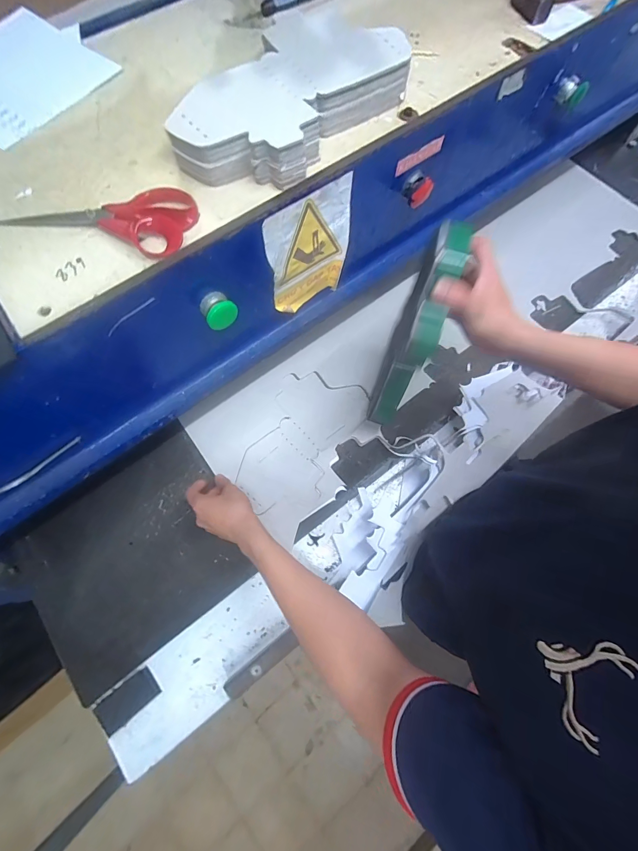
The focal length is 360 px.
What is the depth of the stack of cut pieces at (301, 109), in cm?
41.7
